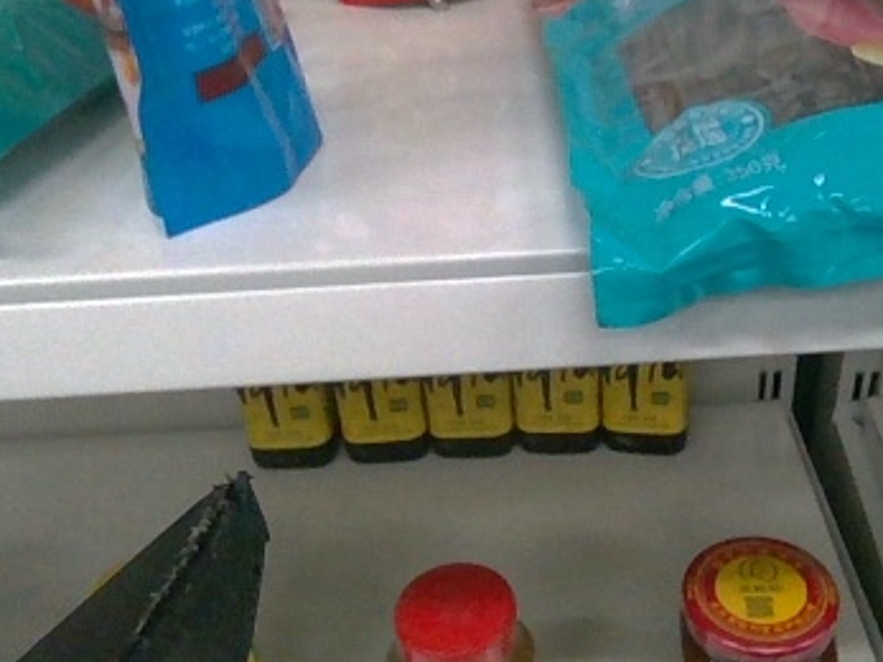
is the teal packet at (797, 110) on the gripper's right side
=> Yes.
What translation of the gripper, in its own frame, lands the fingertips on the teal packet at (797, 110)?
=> Right: 2.3 inches; down: 1.5 inches; forward: 8.5 inches.
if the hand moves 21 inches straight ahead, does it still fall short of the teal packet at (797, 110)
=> No.
